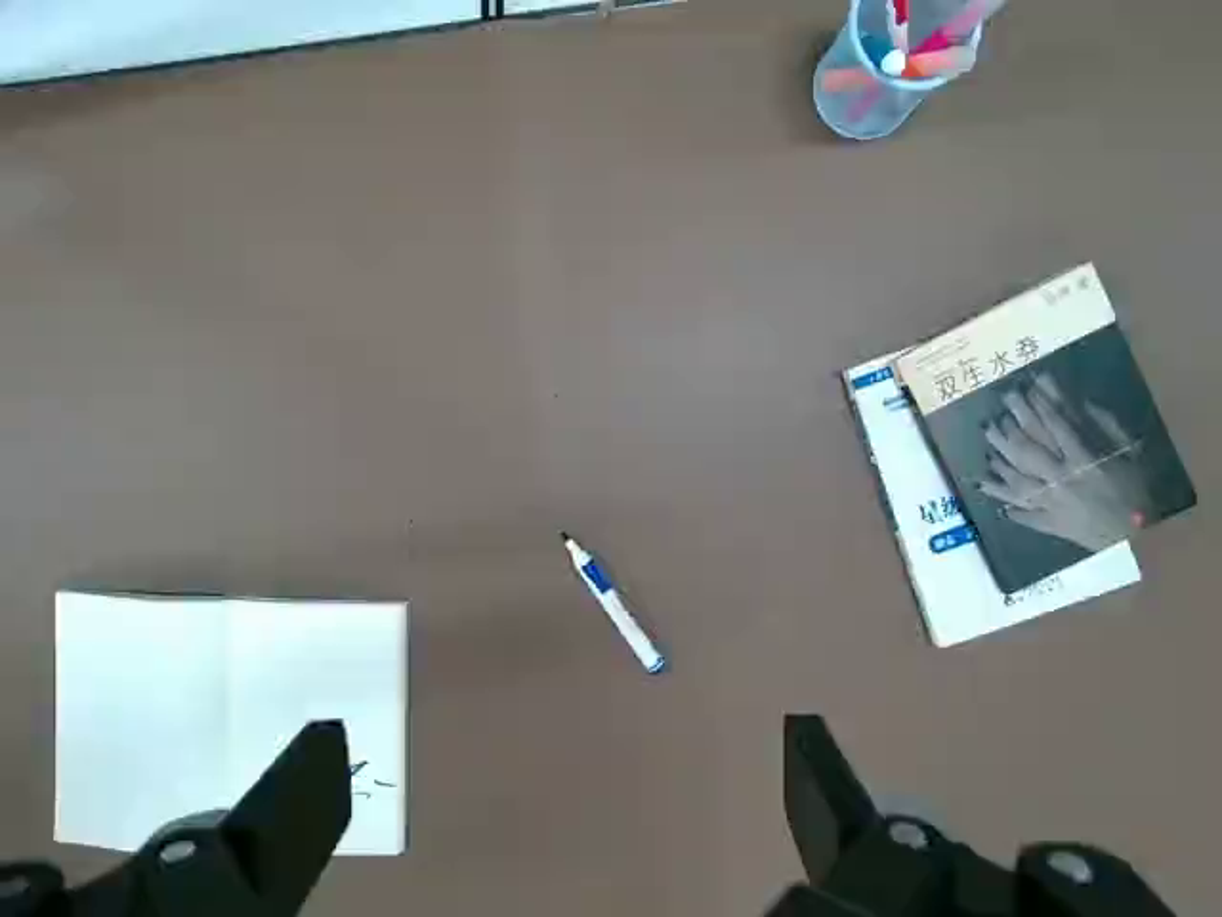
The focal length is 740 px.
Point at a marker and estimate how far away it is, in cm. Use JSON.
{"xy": [596, 581], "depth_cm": 59.6}
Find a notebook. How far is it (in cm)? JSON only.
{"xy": [184, 692], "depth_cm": 59.9}
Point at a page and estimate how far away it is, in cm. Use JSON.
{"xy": [138, 660], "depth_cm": 59.9}
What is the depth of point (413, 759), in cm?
61.2
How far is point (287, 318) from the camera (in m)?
0.60
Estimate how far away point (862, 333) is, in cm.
59.8
